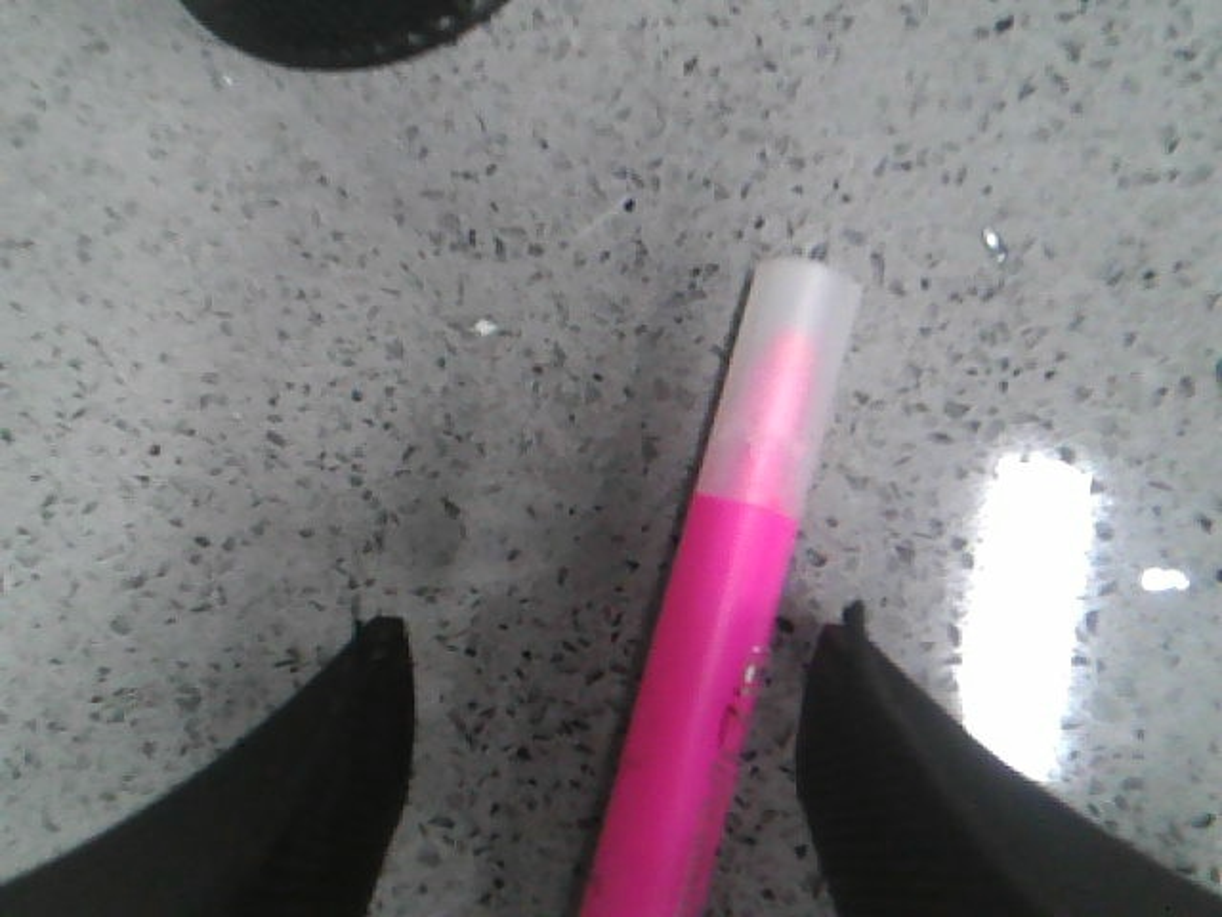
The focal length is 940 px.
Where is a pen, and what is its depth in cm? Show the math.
Position in the image: (673, 791)
Opposite edges: (668, 581), (775, 609)
Size in the image = sqrt((775 - 668)^2 + (609 - 581)^2) = 111 px
Physical size ≈ 1.5 cm
Distance from the camera = focal length * physical size / size in the image = 940 * 1.5 / 111 = 12.7 cm
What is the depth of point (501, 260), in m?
0.154
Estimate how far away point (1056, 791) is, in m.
0.129
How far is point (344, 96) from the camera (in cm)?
16.3
